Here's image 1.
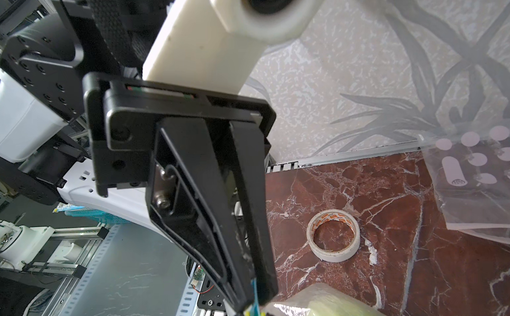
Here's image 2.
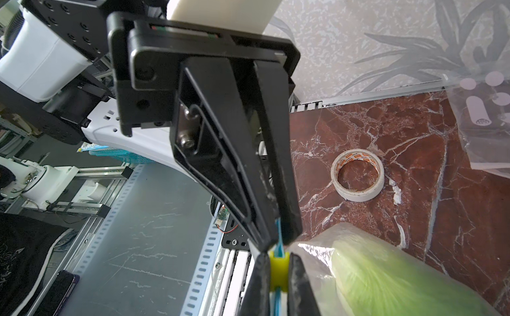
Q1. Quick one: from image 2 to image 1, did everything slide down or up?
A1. down

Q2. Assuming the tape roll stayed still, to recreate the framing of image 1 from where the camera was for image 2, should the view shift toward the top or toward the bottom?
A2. toward the top

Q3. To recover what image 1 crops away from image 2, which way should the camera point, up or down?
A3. down

